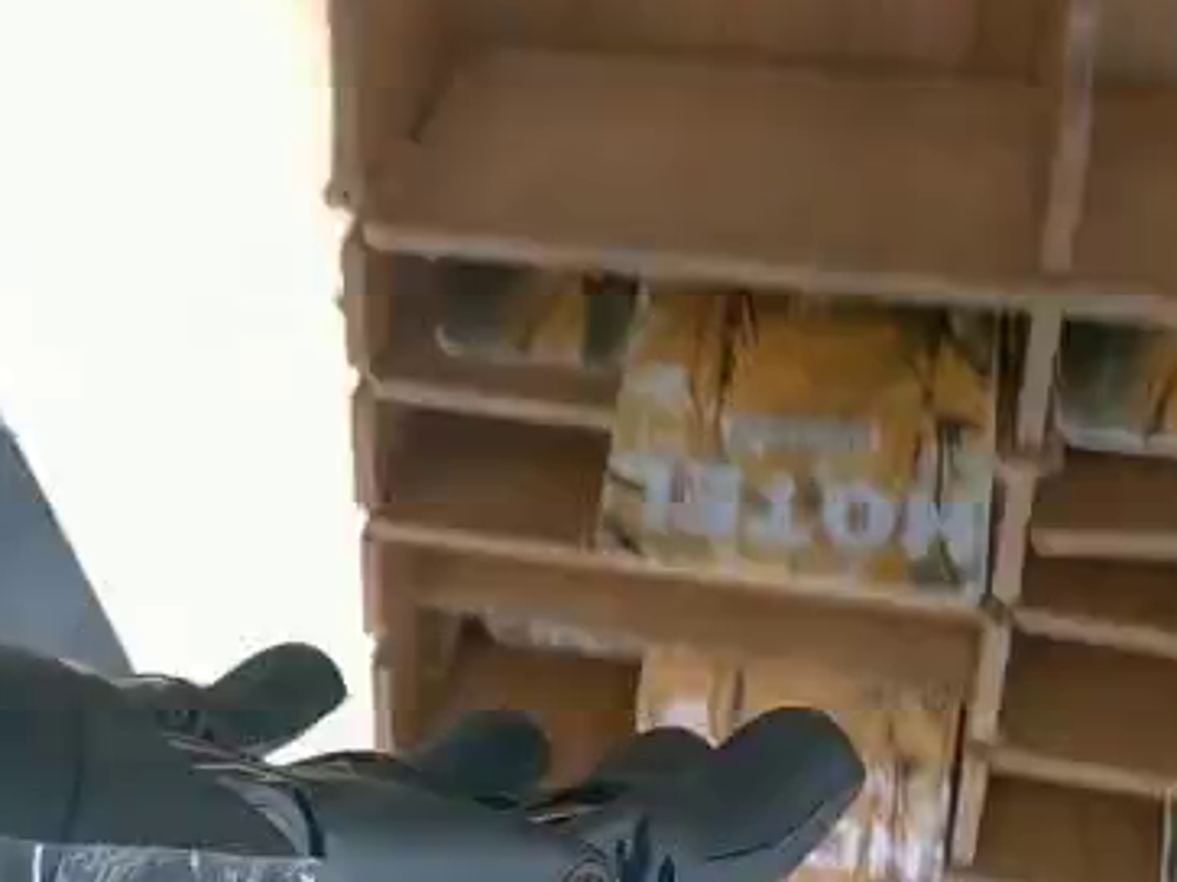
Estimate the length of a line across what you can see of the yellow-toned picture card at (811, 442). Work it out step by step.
Actual size: about 5.5 cm
Edge pixels: (609, 425), (994, 459)
Size in the image = sqrt((994 - 609)^2 + (459 - 425)^2) = 386 px
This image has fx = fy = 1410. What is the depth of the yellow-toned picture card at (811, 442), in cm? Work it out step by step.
Distance from the camera = focal length * actual size / size in the image = 1410 * 5.5 / 386 = 20.1 cm
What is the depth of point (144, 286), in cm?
34.7
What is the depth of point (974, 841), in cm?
22.7
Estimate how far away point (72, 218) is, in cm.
33.4
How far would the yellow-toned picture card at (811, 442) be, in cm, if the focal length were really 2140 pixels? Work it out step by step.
Distance from the camera = focal length * actual size / size in the image = 2140 * 5.5 / 386 = 30.5 cm
